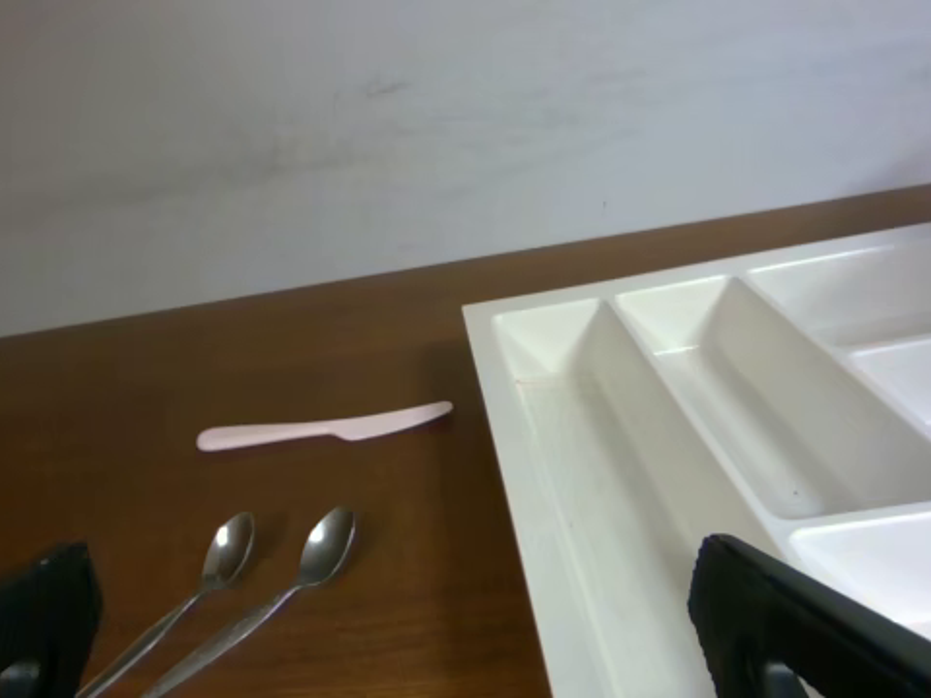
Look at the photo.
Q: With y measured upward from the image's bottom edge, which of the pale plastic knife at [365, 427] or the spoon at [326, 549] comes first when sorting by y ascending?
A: the spoon
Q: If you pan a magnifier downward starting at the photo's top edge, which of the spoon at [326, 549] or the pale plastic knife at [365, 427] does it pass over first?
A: the pale plastic knife
